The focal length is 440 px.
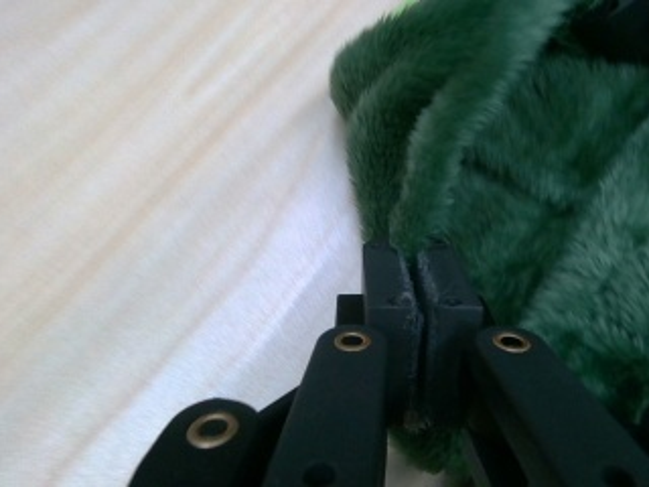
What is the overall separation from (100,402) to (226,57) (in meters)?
0.12

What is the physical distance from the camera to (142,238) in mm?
137

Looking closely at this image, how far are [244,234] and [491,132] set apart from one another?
76mm

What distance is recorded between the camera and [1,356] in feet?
0.42

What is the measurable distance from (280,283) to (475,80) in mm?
73

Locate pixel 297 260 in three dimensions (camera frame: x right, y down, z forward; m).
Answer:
(-0.008, 0.005, 0.128)

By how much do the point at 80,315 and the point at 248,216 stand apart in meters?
0.05

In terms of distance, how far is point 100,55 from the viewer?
16.8 centimetres

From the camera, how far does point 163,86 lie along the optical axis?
0.523ft

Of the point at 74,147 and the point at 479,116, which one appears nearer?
the point at 479,116

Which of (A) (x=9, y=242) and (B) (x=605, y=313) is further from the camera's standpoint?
(A) (x=9, y=242)

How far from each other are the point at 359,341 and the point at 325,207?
6.7 centimetres

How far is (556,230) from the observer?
98 mm

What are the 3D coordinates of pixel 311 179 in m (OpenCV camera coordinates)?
(-0.004, -0.020, 0.138)

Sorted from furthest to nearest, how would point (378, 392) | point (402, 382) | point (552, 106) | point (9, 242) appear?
point (9, 242) → point (552, 106) → point (402, 382) → point (378, 392)

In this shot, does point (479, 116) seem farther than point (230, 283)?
No

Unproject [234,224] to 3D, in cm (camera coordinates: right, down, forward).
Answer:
(-2.7, -0.6, 13.5)

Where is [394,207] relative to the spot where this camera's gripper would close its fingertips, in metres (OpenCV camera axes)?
(-0.004, -0.016, -0.009)

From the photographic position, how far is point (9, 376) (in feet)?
0.41

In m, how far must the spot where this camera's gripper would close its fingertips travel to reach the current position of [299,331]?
0.03

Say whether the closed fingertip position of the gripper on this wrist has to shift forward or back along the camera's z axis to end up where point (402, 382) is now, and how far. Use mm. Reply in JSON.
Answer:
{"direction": "back", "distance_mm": 32}

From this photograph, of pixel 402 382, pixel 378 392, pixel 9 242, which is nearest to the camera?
pixel 378 392

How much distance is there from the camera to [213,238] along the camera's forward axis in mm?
134

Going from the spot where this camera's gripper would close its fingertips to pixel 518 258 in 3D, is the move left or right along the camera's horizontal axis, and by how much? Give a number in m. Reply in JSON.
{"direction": "right", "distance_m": 0.025}

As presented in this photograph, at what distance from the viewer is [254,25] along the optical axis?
0.548 ft

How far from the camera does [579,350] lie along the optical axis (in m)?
0.08

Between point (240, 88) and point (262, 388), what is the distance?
10.1cm
